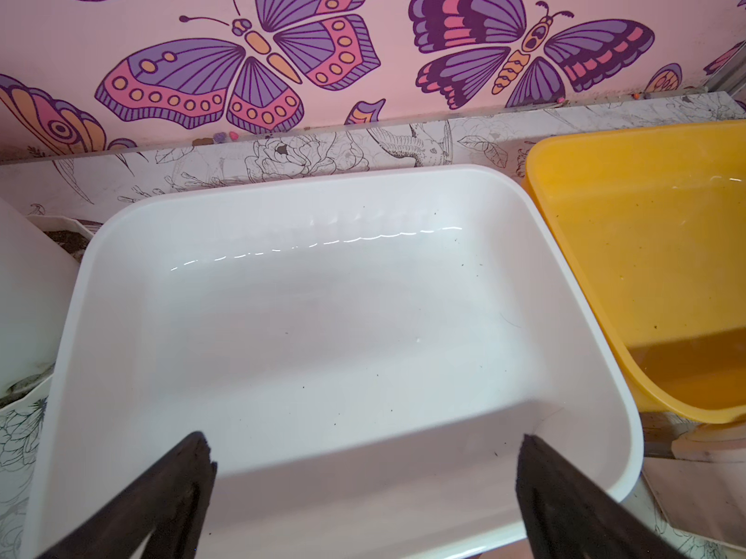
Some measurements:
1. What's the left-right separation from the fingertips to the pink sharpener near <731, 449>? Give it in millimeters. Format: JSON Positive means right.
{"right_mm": 219}
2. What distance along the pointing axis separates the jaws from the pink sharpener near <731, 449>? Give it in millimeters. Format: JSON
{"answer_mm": 60}
